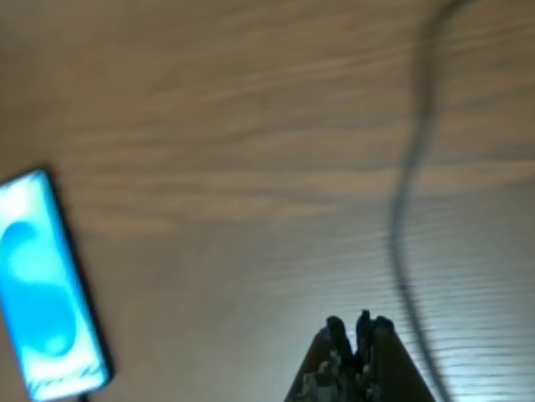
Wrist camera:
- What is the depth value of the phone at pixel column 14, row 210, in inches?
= 15.1
